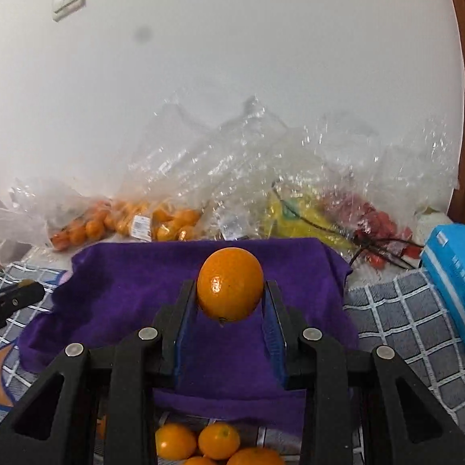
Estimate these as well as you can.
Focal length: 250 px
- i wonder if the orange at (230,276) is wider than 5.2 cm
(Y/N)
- N
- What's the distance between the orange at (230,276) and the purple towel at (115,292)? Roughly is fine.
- 26 cm
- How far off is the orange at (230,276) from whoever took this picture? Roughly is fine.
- 11 cm
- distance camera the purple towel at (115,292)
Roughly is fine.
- 30 cm
